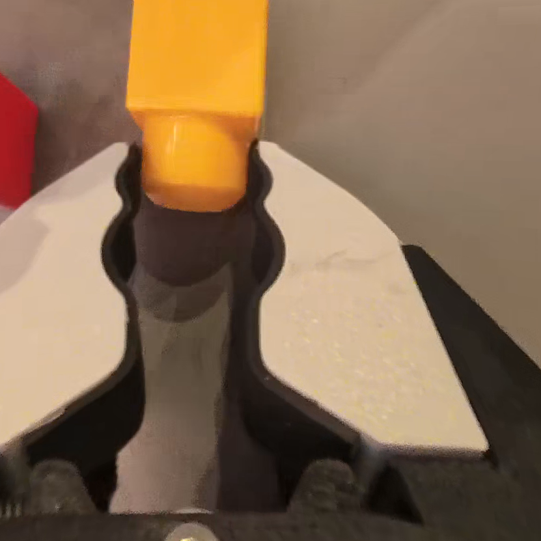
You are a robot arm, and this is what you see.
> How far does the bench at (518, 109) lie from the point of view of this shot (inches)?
It's roughly 6.0 inches from the lens.
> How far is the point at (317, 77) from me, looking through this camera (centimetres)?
Roughly 14.7 centimetres from the viewpoint.
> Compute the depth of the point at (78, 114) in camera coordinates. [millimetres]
About 140 millimetres.
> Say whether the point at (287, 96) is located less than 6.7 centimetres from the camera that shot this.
No.
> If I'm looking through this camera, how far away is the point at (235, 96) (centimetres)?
Estimated at 11.3 centimetres.
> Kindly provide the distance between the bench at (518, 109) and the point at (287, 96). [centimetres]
The distance is about 6.4 centimetres.
